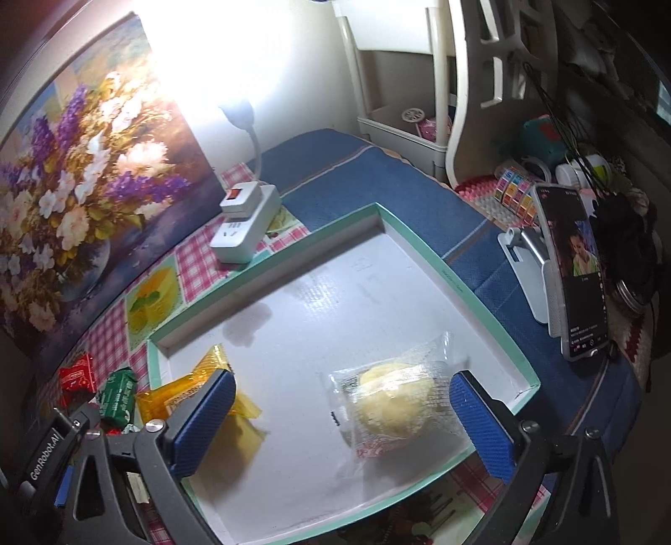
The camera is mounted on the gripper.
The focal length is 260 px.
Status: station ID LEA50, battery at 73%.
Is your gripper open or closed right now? Your gripper is open.
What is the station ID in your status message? The station ID is LEA50.
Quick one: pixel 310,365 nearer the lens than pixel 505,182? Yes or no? yes
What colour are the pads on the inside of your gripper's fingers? Blue
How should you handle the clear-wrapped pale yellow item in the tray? Grip it gently to avoid crushing it
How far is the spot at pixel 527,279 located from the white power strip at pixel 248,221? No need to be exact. Straight line: 31 centimetres.
